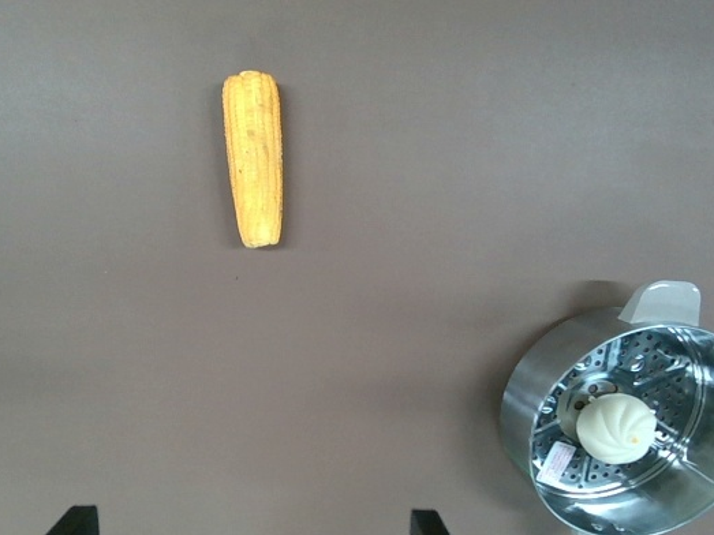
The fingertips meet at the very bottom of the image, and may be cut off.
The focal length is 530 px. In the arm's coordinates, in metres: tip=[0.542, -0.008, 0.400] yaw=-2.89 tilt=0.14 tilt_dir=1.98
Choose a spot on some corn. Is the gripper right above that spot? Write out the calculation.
Corn: pixel (253, 126)
Spot straight below the gripper: (271, 292)
Offset right in the picture ≈ -0.012 m
Offset up in the picture ≈ 0.157 m
Picture right, in the arm's axes = (cos(yaw), sin(yaw)) = (cos(-2.89), sin(-2.89)) = (-0.969, -0.249)
Picture up, in the arm's axes = (-sin(yaw), cos(yaw)) = (0.249, -0.969)
Move = offset right × picture right + offset up × picture up = -0.012 × (-0.969, -0.249) + 0.157 × (0.249, -0.969) = (0.051, -0.149) m
New position = tip + move = (0.542, -0.008) + (0.051, -0.149) = (0.593, -0.157) m
Length of the move = √(0.051² + (-0.149)²) = 0.157 m
Lined up (within 0.02 m)? 0.157 ≥ 0.02, so no
